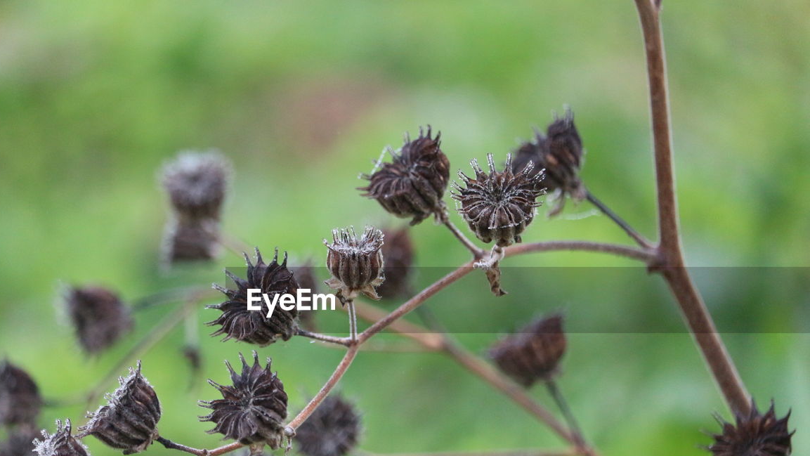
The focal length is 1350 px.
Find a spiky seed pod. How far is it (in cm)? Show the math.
Pixel: (257, 319)
Edge pixels: (237, 340), (286, 253)
Span in pixels = √((286 - 237)² + (340 - 253)²) = 100 px
Real span ≈ 1.8 cm
Distance = focal length × real span / span in pixels = 1350 × 1.8 / 100 = 24.3 cm
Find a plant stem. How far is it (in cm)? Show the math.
Pixel: (617, 220)
Edge pixels: (585, 192), (651, 247)
Span in pixels = √((651 - 585)² + (247 - 192)²) = 86 px
Real span ≈ 1.7 cm
Distance = focal length × real span / span in pixels = 1350 × 1.7 / 86 = 26.7 cm
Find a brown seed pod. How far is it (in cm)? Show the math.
Pixel: (412, 179)
Edge pixels: (390, 213), (440, 133)
Span in pixels = √((440 - 390)² + (213 - 133)²) = 94 px
Real span ≈ 1.8 cm
Distance = focal length × real span / span in pixels = 1350 × 1.8 / 94 = 25.9 cm
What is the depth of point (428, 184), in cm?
26.1
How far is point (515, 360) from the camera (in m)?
0.32
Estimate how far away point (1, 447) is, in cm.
32.0
